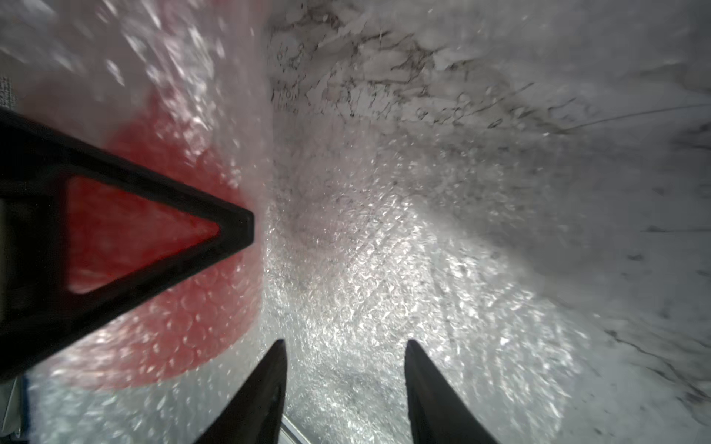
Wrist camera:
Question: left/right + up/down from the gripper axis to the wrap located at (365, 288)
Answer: Aligning the claw with the wrap located at (365, 288) in the tool frame takes 0.5 inches right and 1.8 inches down.

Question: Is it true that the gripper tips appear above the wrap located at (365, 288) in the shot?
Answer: No.

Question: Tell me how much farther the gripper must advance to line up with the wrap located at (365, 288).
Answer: Only counting the approach direction, the wrap located at (365, 288) is forward of the fingertip plane by 3.5 inches.

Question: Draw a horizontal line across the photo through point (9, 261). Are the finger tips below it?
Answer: Yes.

